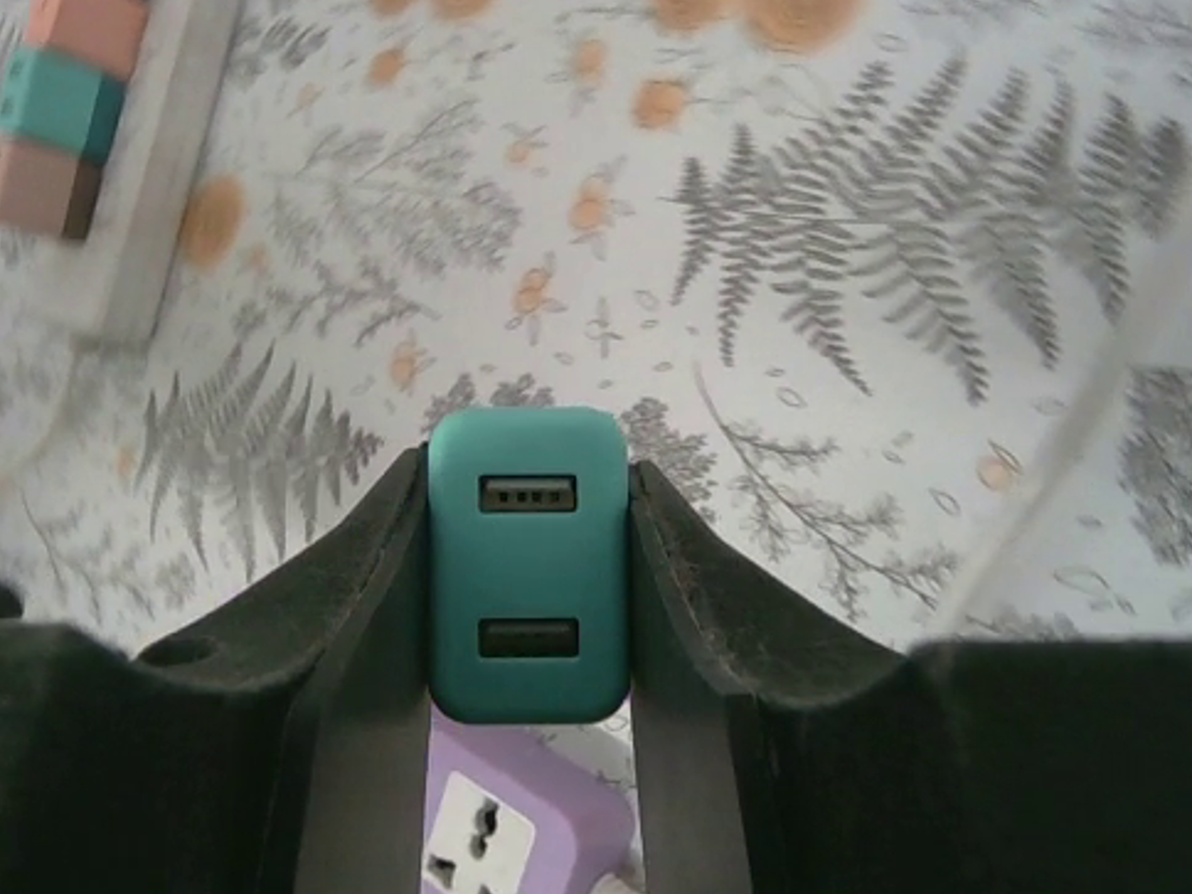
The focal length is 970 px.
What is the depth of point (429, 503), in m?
0.122
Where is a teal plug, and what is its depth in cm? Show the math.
Location: (528, 486)
Opposite edges: (529, 410), (529, 722)
Apparent span = 722 - 410 = 312 px
True span ≈ 3.8 cm
Distance = focal length · true span / apparent span = 970 · 3.8 / 312 = 11.8 cm
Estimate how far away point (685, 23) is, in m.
0.330
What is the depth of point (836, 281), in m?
0.282
